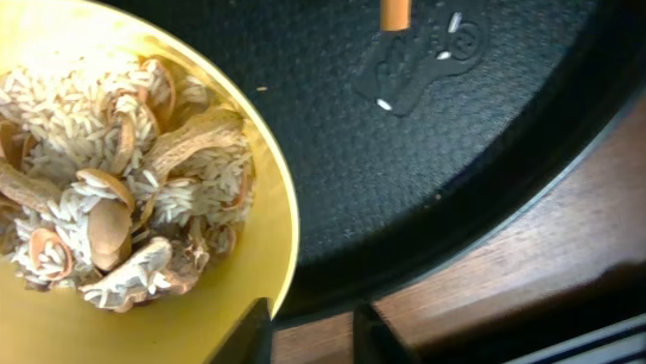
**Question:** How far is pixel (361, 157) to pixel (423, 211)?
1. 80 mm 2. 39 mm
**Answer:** 2

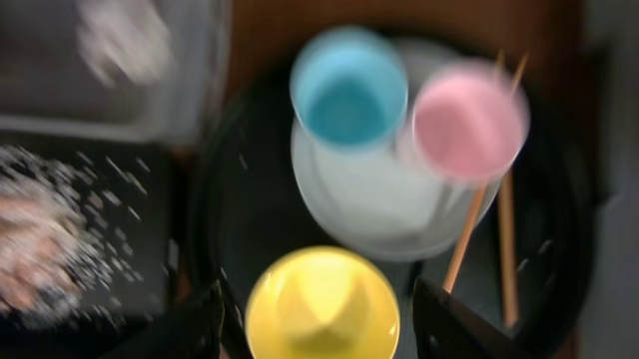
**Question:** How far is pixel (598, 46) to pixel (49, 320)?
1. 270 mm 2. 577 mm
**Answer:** 2

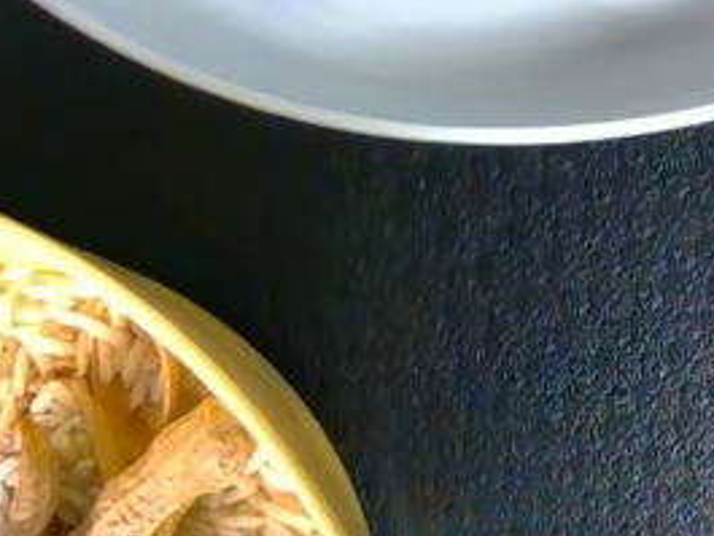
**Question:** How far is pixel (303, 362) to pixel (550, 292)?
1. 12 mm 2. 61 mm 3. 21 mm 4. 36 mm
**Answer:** 4

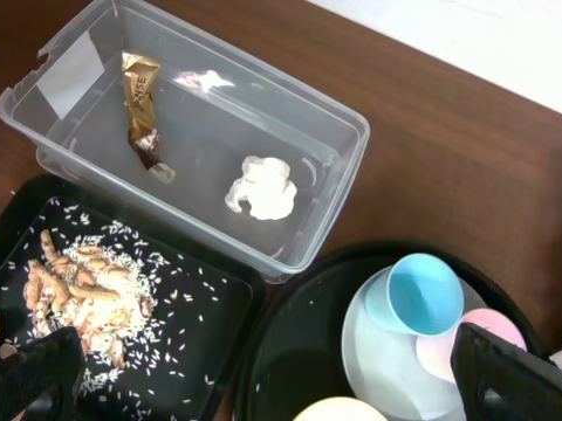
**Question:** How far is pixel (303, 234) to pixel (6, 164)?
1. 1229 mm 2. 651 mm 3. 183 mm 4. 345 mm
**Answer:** 4

